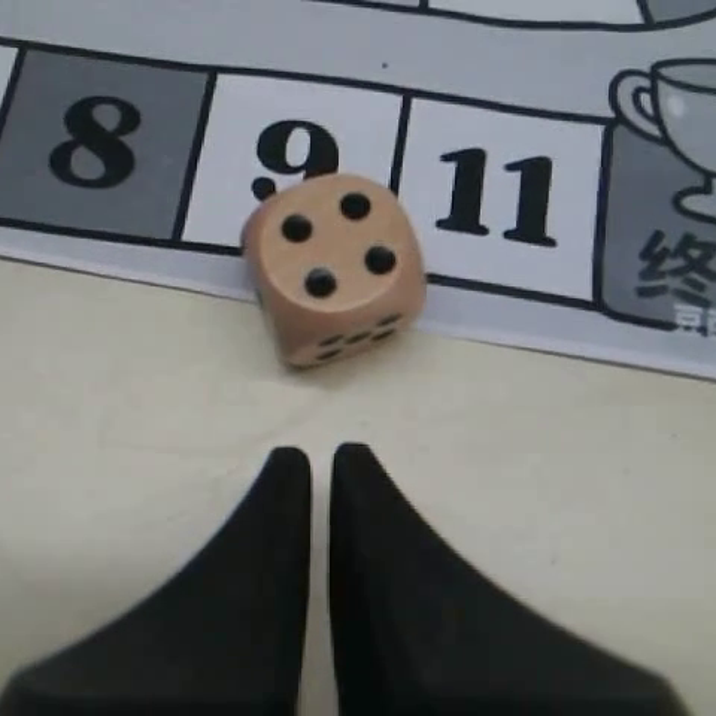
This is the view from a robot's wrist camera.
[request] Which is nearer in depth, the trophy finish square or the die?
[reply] The die
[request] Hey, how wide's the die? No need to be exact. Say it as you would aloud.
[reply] Thirty millimetres
